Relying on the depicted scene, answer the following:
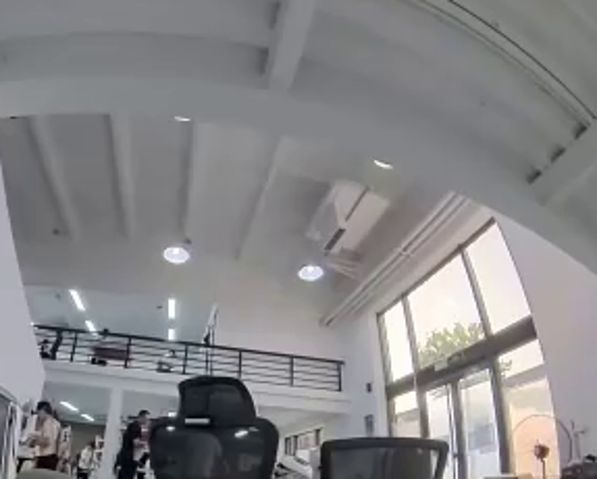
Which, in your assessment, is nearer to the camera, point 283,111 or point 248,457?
point 248,457

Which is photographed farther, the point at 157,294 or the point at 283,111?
the point at 157,294

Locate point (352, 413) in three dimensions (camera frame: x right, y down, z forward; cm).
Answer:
(128.8, 341.3, 594.3)

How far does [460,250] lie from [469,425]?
2778mm

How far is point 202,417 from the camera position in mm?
856

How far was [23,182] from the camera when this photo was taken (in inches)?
189.60

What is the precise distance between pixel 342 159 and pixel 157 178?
3.22 m

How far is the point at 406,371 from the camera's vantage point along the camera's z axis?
571.6 cm

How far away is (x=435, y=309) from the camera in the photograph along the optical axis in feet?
18.65

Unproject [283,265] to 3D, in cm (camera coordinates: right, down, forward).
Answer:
(-31.8, 57.6, 738.3)

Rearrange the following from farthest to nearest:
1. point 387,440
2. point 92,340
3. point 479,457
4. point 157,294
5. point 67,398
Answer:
point 157,294, point 92,340, point 67,398, point 479,457, point 387,440

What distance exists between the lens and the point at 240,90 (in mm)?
1428

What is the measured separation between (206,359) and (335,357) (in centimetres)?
291.0

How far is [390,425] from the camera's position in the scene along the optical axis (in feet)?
17.85

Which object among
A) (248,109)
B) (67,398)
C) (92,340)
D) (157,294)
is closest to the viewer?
(248,109)

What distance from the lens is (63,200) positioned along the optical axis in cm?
521.6

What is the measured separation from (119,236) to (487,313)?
695.4 cm

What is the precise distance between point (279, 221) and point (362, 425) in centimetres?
436.1

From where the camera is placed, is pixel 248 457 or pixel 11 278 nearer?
pixel 248 457

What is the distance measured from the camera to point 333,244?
5.66 meters

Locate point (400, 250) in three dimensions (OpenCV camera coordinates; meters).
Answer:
(1.764, 0.145, 5.778)

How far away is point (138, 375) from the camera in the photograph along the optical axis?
187.82 inches

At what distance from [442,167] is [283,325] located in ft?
18.10
